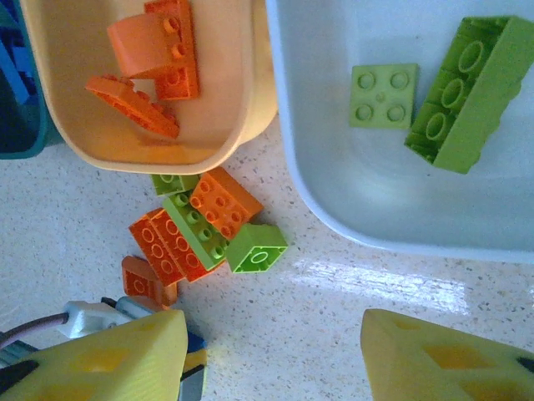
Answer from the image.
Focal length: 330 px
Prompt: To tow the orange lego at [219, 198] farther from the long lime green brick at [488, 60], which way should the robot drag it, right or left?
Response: left

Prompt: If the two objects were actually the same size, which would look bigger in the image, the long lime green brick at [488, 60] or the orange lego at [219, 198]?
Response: the long lime green brick

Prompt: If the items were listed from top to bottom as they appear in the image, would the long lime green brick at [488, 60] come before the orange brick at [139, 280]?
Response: yes

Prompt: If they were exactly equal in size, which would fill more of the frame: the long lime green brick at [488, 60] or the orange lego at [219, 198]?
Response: the long lime green brick

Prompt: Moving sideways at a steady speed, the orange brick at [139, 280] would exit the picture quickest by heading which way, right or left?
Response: left

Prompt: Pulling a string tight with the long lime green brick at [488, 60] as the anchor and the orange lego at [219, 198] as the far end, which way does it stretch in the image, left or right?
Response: left

